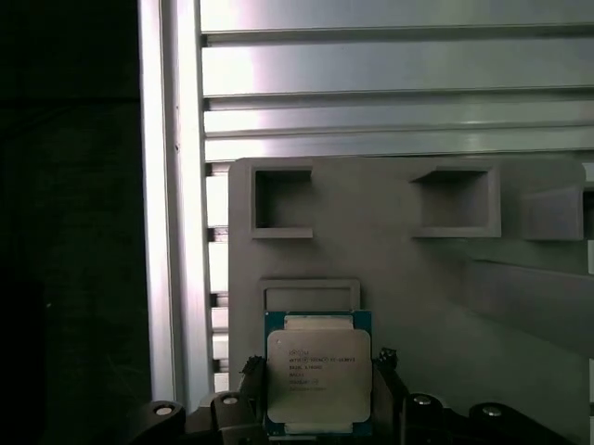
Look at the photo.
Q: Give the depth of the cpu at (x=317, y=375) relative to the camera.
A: 0.150 metres
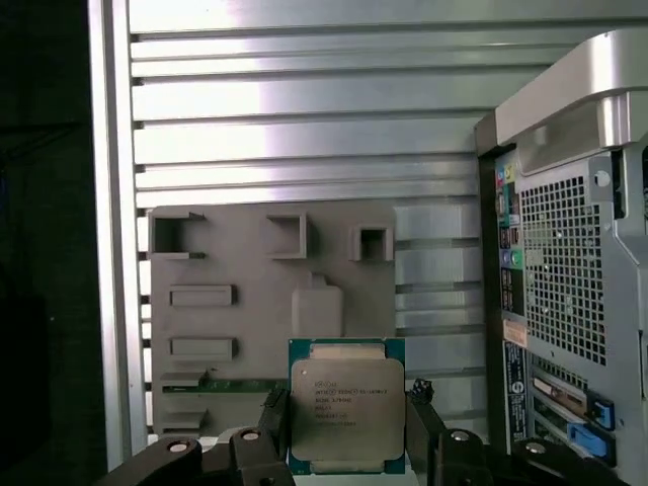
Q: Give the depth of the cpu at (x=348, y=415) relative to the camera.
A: 0.150 metres
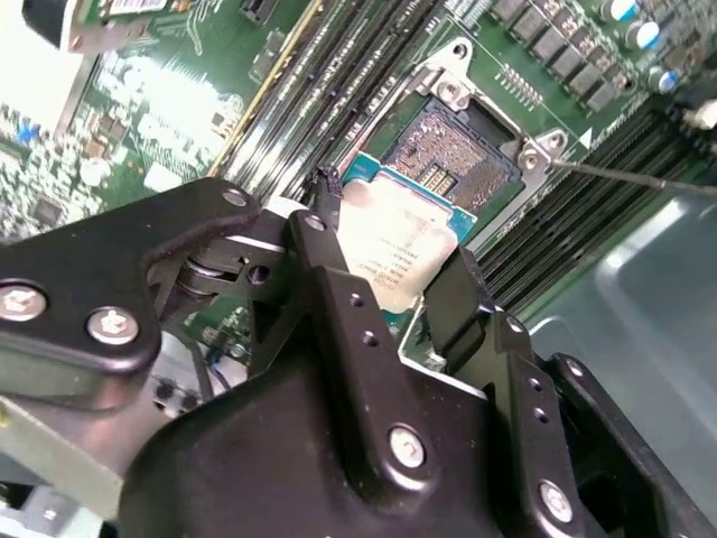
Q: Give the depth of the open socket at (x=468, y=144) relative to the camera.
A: 0.184 metres
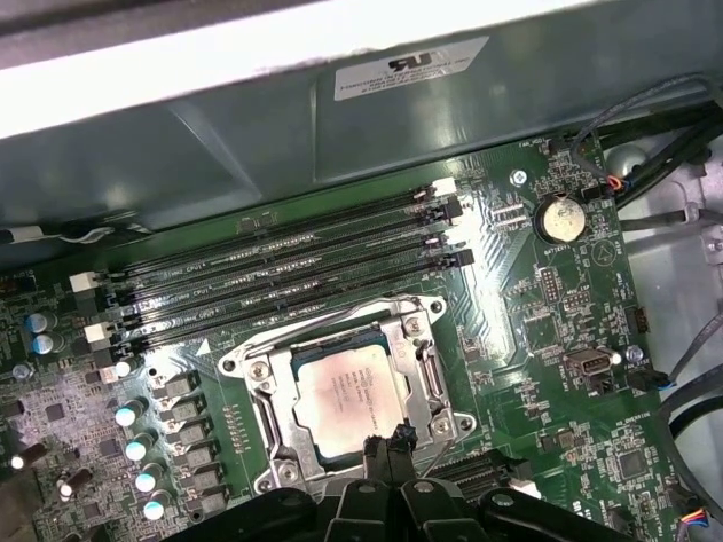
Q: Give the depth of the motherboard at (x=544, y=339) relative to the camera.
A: 0.213 metres
